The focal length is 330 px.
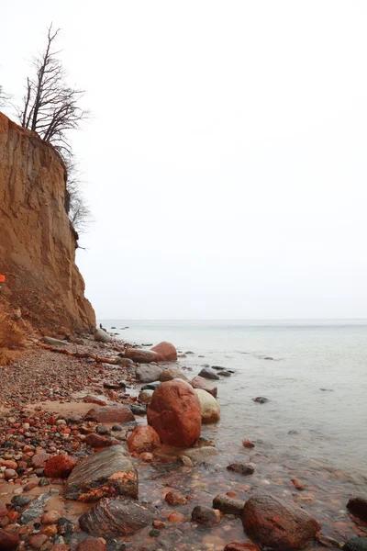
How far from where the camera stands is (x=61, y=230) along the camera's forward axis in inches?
592

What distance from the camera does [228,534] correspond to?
8.98ft

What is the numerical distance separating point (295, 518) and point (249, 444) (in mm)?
2261

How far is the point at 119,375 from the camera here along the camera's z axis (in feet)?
31.5

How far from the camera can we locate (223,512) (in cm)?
303

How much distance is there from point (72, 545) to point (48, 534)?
206 millimetres

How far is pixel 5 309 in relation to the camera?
36.1 feet

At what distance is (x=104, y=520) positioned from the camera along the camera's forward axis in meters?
2.63

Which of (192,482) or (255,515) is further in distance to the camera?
(192,482)

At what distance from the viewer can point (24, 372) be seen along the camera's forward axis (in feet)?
22.6

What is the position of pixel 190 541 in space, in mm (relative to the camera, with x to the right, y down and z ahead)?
(54, 2085, 2594)

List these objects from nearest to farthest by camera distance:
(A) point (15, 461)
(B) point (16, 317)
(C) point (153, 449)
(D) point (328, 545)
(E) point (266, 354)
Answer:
(D) point (328, 545) → (A) point (15, 461) → (C) point (153, 449) → (B) point (16, 317) → (E) point (266, 354)

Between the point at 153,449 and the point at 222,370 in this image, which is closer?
the point at 153,449

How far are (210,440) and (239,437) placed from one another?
1.87 feet

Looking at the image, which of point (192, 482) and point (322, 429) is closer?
point (192, 482)

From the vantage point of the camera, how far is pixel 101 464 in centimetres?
333

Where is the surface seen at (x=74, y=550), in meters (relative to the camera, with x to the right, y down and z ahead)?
(-0.76, 1.93, 2.32)

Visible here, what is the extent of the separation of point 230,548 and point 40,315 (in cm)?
1159

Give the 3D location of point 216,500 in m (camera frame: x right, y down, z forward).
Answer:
(0.32, 2.12, 3.11)

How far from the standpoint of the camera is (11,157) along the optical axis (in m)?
13.5

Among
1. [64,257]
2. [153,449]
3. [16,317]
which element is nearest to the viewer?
[153,449]

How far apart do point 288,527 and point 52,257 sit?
44.3ft

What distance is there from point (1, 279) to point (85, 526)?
10.8 meters
